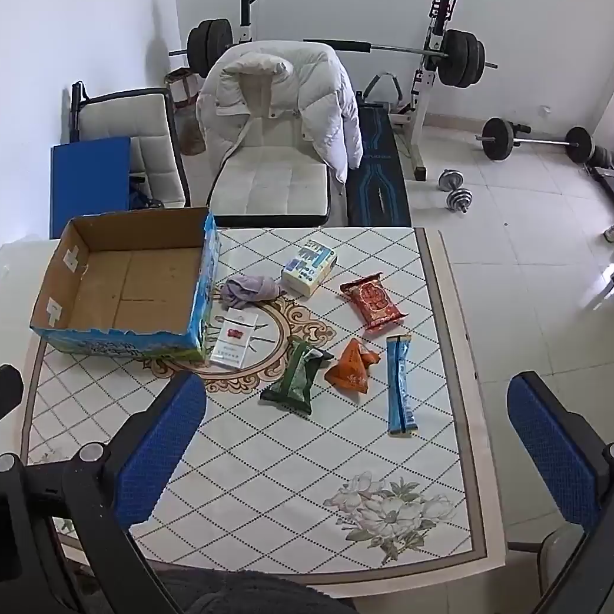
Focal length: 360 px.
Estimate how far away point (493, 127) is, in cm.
205.7
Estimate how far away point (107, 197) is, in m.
0.93
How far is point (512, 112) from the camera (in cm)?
223.3
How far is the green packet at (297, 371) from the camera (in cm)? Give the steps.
Actual size ~ 10.4 cm
Edge pixels: (284, 405), (310, 343)
Apparent size = sqrt((310 - 284)**2 + (405 - 343)**2) = 67 px
Depth = focal length * actual size / apparent size = 360 * 10.4 / 67 = 55.9 cm
